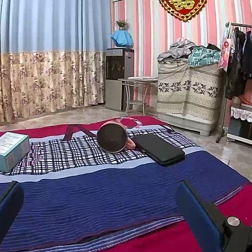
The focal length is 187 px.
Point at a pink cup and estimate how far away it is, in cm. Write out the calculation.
Pixel: (113, 137)
Opposite edges: (106, 123), (118, 152)
Apparent size = sqrt((118 - 106)^2 + (152 - 123)^2) = 31 px
Real size ≈ 8.0 cm
Distance from the camera = focal length * real size / apparent size = 187 * 8.0 / 31 = 48.3 cm
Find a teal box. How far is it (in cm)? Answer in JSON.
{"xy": [5, 151], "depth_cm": 37.0}
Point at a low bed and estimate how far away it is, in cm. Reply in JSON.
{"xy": [86, 204], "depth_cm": 29.4}
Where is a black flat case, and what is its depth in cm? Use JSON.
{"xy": [161, 149], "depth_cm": 44.6}
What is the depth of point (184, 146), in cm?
47.0
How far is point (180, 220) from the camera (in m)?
0.243
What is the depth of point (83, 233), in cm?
23.2
